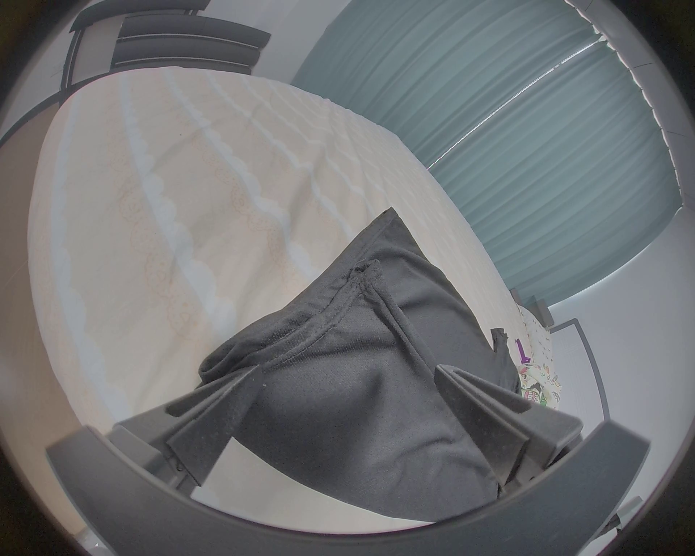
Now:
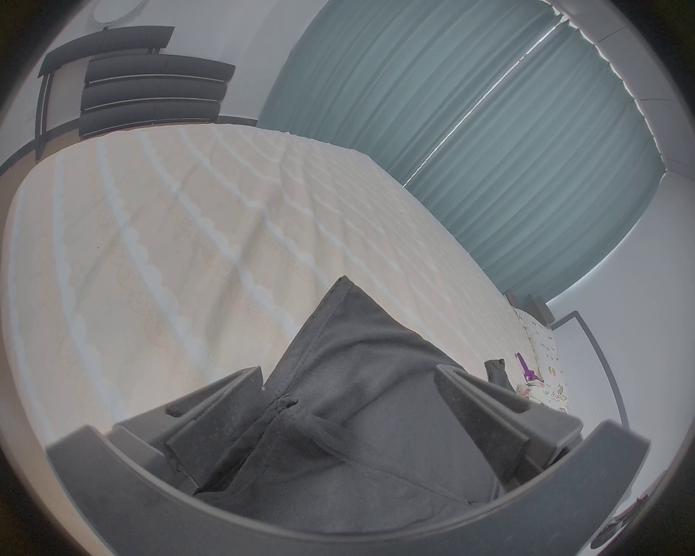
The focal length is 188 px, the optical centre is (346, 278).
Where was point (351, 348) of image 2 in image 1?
[396, 259]
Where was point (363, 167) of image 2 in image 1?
[393, 143]
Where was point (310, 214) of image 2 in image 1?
[357, 163]
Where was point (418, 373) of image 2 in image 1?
[442, 304]
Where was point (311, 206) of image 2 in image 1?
[357, 158]
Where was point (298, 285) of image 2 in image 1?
[353, 206]
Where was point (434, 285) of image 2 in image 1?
[452, 250]
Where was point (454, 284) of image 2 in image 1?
[468, 258]
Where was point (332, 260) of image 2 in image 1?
[376, 199]
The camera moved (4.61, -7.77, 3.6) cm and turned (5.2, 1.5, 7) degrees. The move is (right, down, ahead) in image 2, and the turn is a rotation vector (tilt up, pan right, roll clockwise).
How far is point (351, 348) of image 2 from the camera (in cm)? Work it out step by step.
Match in image 1: (396, 259)
Lens distortion: small
Corrected for the turn = (396, 259) rotated by (-5.2, -1.5, -7) degrees = (389, 271)
Parallax in y = 271 − 348 = -77 px
Pixels from centre = 271 − 278 = -7 px
Depth = (focal length × move down − pixels from centre × move ahead) / parallax = (188 × (-7.77) − (-7) × 3.6) / (-77) = (-1460.76 − (-25.2)) / (-77) = -1435.56 / (-77) = 18.6 cm
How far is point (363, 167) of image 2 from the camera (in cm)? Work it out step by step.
Match in image 1: (393, 143)
Lens distortion: too large to triangulate
Depth by eye ≈ 78.3 cm
